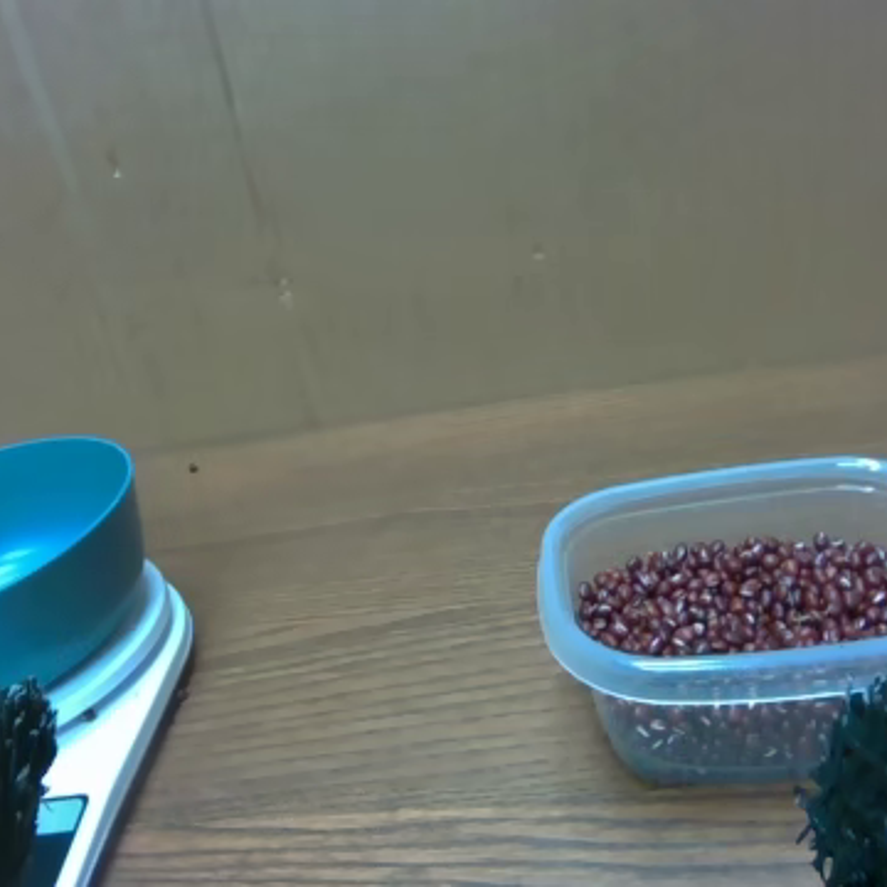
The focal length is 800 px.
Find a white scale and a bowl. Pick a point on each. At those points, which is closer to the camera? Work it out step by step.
White scale: at (114, 693), depth ≈ 35.4 cm
Bowl: at (715, 718), depth ≈ 25.4 cm
Comparison: 25.4 < 35.4
Answer: bowl
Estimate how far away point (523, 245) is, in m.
0.576
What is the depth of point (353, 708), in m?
0.357
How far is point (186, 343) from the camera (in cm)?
62.5
